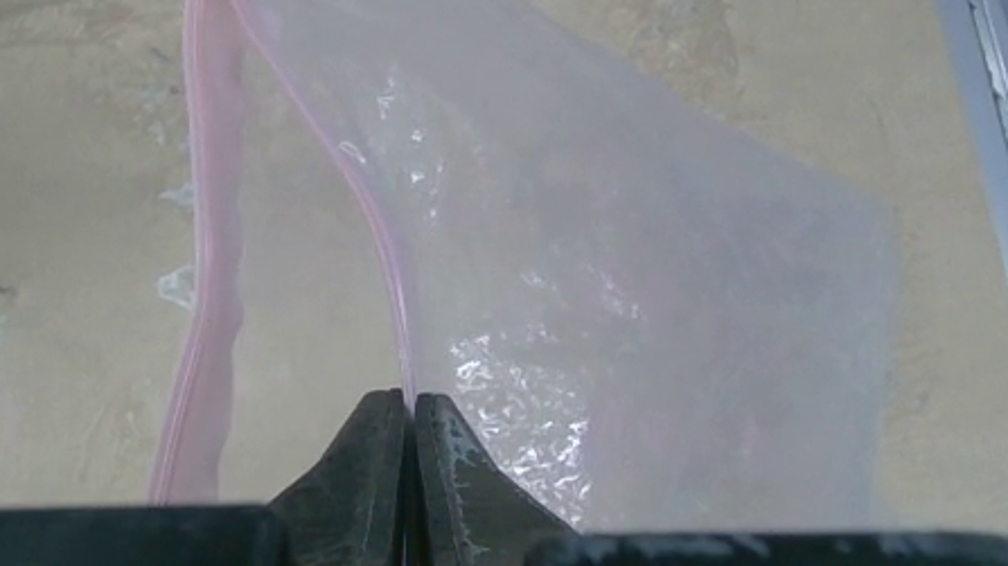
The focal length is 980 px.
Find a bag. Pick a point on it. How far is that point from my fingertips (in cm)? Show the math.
Where the fingertips would meet: at (409, 413), depth ≈ 14.6 cm
Bag: at (637, 289), depth ≈ 41.2 cm
Ahead = object depth - fingertip depth = 41.2 - 14.6 = 26.6 cm
Right of the fingertips ≈ 9.1 cm
Down from the fingertips ≈ 1.3 cm
Distance = √(ahead² + right² + down²) = √(26.6² + 9.1² + 1.3²) = 28.1 cm
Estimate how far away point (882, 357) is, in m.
0.419
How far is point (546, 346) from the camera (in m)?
0.404
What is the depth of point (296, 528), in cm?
8.5
